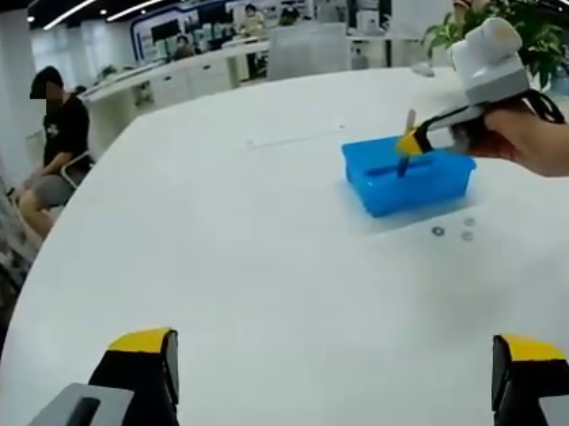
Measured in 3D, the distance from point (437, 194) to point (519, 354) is 32.2 cm.
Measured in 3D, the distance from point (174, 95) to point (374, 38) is 200.1 cm.
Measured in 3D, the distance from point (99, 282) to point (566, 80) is 108.9 cm.
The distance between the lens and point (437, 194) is 34.9 cm.
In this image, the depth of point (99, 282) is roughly 34.8 cm.
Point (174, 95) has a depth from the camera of 233.4 cm.
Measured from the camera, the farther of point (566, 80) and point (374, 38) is point (374, 38).
